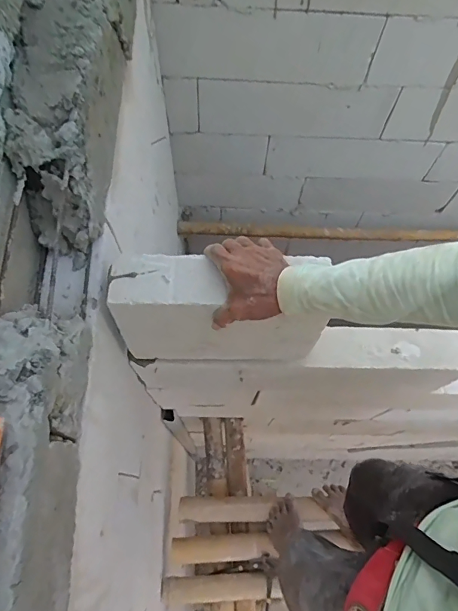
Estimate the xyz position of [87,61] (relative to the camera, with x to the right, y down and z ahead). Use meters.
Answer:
(-0.171, -0.296, 0.515)

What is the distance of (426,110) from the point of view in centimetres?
134.4

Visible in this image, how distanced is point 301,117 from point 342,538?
1.273m

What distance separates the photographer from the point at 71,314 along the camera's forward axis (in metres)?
0.532

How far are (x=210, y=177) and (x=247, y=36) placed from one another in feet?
1.983

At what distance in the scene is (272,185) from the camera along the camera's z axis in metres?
1.698

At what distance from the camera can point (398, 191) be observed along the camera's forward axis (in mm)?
1721

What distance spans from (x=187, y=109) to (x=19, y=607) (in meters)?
1.344

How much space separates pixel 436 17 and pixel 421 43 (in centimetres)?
6.9

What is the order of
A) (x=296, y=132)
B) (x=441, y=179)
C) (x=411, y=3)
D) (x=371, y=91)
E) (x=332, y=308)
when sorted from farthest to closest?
(x=441, y=179)
(x=296, y=132)
(x=371, y=91)
(x=411, y=3)
(x=332, y=308)

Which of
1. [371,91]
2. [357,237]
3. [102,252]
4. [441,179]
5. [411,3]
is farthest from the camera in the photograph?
[357,237]

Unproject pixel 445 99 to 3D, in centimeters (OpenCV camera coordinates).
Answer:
(66.4, -63.1, 130.2)

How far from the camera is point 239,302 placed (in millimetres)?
494

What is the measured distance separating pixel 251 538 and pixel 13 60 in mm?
1230

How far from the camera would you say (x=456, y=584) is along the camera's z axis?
0.355 meters

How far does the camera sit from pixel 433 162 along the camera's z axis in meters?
1.564

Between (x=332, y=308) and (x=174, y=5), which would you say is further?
(x=174, y=5)

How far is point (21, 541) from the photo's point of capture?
0.318 m

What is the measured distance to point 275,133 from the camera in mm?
1455

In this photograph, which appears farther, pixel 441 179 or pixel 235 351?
pixel 441 179

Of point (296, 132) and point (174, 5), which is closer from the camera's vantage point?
point (174, 5)

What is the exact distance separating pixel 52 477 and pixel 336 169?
149.9 cm

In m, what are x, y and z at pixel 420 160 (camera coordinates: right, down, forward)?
(0.702, -0.531, 1.557)
